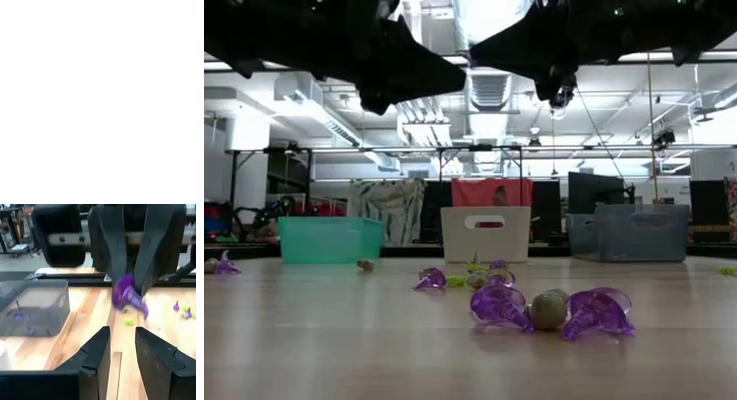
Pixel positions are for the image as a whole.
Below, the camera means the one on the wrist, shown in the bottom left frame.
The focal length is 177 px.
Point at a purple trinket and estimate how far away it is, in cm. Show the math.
Pixel: (126, 298)
Opposite edges: (113, 306), (138, 294)
Span in the image = sqrt((138 - 113)^2 + (306 - 294)^2) = 28 px
Actual span: about 1.5 cm
Depth = focal length * actual span / span in the image = 177 * 1.5 / 28 = 9.5 cm
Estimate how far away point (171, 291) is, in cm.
52.9
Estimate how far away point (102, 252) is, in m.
0.15
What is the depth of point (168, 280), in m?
0.54
